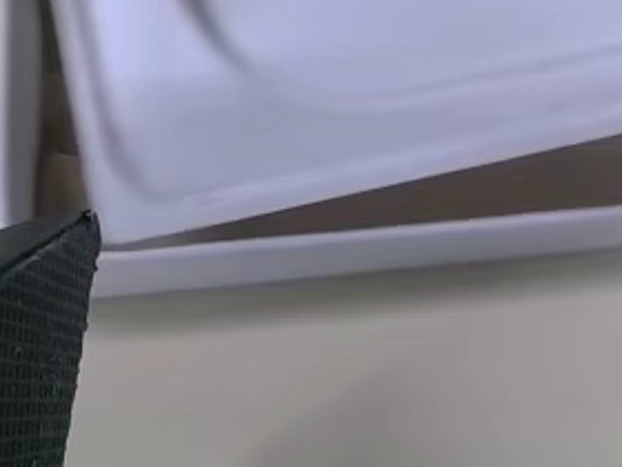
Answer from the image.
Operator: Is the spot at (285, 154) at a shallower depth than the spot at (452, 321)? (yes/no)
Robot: yes
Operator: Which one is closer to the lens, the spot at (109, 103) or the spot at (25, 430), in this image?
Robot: spot at (25, 430)
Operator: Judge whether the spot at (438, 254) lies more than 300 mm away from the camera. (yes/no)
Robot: no
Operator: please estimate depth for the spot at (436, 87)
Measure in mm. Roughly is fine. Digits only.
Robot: 144
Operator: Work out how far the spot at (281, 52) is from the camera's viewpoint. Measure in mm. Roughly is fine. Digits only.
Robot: 144
